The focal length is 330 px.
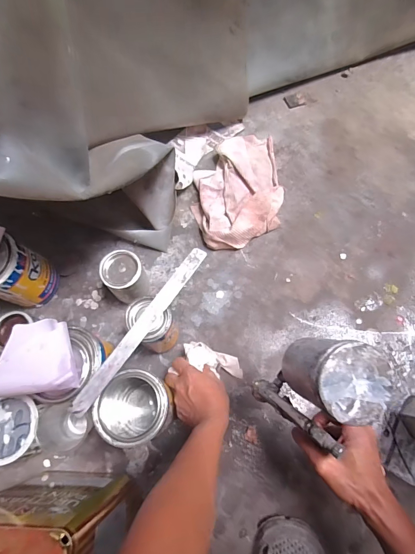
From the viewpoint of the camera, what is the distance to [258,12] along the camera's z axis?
65.2cm

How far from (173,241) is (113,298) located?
0.571 feet

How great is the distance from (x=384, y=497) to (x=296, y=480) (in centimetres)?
19.3

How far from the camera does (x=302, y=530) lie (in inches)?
19.80

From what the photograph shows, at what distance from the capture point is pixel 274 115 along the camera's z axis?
2.772ft

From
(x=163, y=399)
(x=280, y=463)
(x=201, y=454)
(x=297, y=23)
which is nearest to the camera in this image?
(x=201, y=454)

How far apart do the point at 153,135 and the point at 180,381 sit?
1.728 feet

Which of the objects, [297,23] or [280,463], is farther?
[297,23]

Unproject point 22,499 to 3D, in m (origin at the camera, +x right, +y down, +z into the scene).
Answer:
(-0.226, 0.272, 0.408)

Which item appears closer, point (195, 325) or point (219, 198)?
point (195, 325)

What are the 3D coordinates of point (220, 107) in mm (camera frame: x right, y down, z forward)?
(31, -387, 764)

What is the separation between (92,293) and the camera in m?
0.685

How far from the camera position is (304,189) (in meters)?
0.761

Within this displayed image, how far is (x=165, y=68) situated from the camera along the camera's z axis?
0.655m

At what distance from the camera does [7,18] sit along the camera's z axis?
0.285 metres

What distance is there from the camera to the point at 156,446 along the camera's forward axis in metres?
0.579

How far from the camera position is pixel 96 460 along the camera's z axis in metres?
0.580

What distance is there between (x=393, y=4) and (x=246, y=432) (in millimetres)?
989

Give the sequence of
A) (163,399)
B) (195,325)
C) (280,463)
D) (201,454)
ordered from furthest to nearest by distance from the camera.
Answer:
(195,325), (280,463), (163,399), (201,454)

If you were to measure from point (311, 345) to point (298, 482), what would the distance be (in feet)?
1.026

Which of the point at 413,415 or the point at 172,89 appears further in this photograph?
the point at 172,89

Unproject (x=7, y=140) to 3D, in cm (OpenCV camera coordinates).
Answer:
(-22.0, -15.1, 36.9)

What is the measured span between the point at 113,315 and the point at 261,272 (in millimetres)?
311
